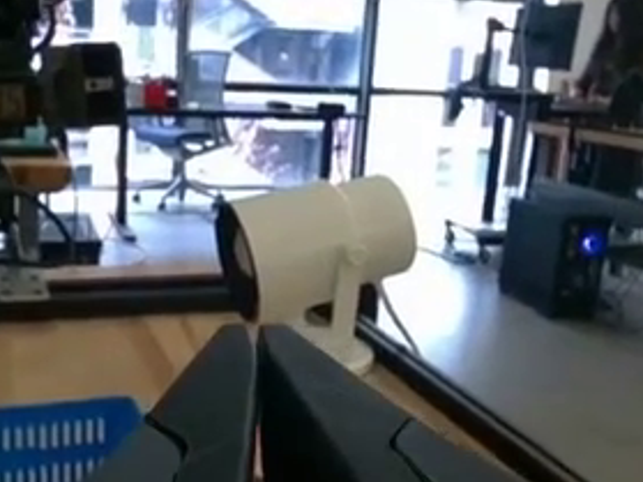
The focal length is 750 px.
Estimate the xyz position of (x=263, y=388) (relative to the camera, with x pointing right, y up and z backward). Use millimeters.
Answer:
(-7, -18, -90)

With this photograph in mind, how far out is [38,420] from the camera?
41.9 centimetres

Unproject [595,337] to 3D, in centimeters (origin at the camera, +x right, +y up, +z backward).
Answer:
(109.9, -39.5, -329.2)

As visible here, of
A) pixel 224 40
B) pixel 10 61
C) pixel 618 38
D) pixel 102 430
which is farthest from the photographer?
pixel 224 40

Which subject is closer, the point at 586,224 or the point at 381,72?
the point at 586,224

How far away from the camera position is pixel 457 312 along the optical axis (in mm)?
3440

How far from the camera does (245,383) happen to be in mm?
84

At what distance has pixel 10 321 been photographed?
0.684 m

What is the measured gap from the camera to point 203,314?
2.504 ft

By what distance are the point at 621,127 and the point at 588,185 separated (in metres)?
0.344

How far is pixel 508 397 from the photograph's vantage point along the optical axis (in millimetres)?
2642

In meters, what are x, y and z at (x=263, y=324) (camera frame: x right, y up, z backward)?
(-0.050, -0.069, -0.629)

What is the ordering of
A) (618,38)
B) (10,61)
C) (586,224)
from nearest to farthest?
(10,61)
(586,224)
(618,38)

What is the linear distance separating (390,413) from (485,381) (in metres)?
2.765

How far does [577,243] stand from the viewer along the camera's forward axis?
342.0 centimetres

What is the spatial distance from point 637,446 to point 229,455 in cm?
258.4

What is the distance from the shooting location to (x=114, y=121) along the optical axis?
0.545 meters

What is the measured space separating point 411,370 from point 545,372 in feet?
7.750

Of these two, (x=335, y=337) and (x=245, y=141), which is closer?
(x=335, y=337)

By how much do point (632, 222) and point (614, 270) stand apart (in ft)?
1.146

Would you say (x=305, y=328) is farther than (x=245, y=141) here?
No

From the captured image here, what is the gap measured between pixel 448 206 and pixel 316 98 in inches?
38.14

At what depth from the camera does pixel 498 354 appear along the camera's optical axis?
3.004 m
